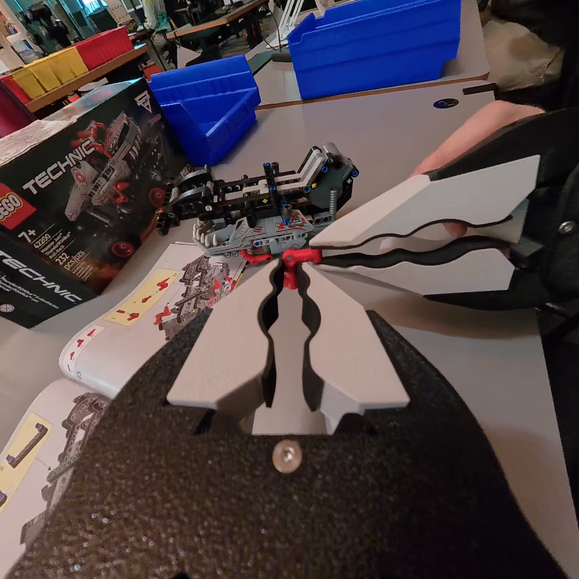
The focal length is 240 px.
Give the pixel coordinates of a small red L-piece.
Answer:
(296, 261)

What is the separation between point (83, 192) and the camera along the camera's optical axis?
0.272m

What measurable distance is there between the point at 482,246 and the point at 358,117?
419 millimetres

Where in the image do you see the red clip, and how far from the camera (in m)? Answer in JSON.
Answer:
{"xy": [257, 257], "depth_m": 0.263}

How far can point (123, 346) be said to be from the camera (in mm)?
226

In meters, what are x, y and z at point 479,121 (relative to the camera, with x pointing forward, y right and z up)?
(0.133, 0.104, 0.091)

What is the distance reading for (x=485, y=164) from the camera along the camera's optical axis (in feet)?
0.338

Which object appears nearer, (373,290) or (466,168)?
(466,168)

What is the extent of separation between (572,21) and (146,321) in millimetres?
1203

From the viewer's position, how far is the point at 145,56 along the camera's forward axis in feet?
12.482

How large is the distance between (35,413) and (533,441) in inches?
14.55

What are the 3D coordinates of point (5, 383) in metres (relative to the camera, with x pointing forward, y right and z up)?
(0.255, -0.297, -0.098)

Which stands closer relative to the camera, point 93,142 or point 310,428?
point 310,428

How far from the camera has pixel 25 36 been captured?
145.0 cm

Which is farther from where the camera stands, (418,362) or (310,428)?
(310,428)

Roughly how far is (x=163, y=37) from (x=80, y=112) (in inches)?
196.15

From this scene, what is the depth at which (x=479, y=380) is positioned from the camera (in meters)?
0.164

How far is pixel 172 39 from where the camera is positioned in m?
2.644

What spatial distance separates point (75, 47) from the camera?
1.370 metres

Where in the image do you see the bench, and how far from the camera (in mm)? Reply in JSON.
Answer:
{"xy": [391, 131], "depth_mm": 374}
